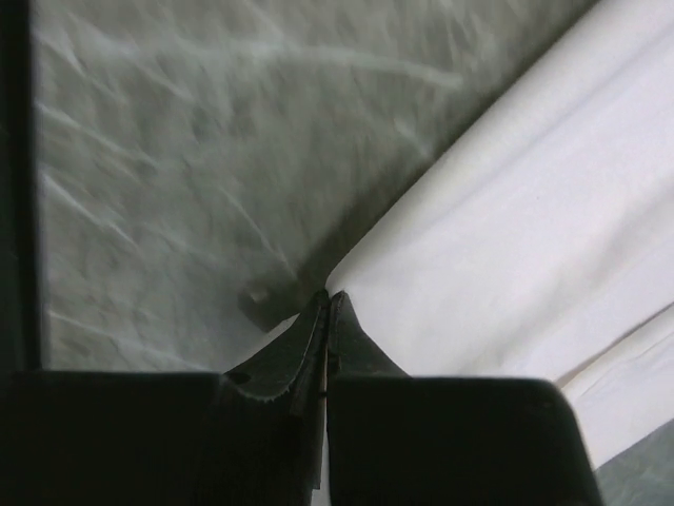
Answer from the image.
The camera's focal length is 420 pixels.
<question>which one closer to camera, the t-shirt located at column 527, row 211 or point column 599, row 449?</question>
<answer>t-shirt located at column 527, row 211</answer>
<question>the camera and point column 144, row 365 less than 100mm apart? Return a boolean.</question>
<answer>False</answer>
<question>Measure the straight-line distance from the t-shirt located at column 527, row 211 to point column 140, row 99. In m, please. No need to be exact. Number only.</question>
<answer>0.14</answer>
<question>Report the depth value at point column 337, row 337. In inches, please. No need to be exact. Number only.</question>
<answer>4</answer>
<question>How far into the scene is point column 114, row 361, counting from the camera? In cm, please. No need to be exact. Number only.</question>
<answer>17</answer>
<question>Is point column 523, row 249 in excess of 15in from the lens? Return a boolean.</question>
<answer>False</answer>
